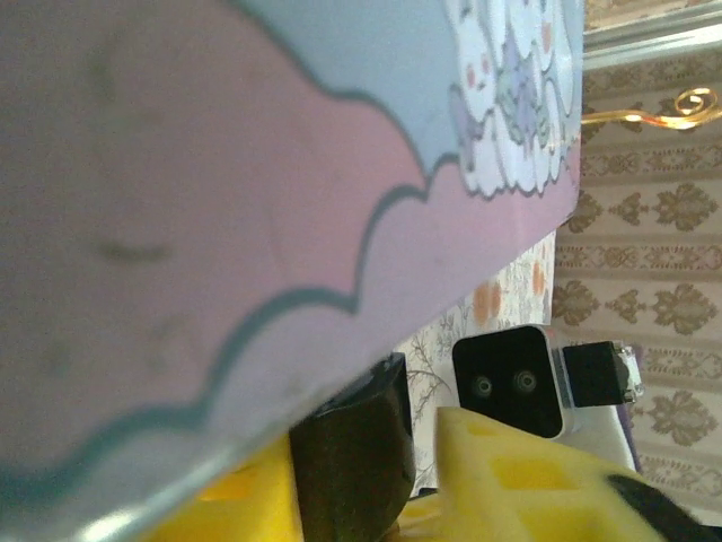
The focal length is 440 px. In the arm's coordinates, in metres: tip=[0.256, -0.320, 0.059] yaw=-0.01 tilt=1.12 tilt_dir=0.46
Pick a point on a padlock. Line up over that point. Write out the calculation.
Padlock: pixel (352, 453)
Going straight down, the gripper lands at: (373, 432)
Error right in the image: about -0.017 m
Error up in the image: about 0.003 m
Image right, in the arm's axes = (cos(yaw), sin(yaw)) = (cos(-0.01), sin(-0.01)) = (1.000, -0.010)
Image up, in the arm's axes = (-sin(yaw), cos(yaw)) = (0.010, 1.000)
Move = error right * image right + error up * image up = -0.017 * (1.000, -0.010) + 0.003 * (0.010, 1.000) = (-0.017, 0.003) m
Goal = tip + move = (0.256, -0.320) + (-0.017, 0.003) = (0.239, -0.317) m
Length of the move = sqrt((-0.017)^2 + 0.003^2) = 0.017 m
Lined up to begin with (within 0.02 m)? 0.017 < 0.02, so yes
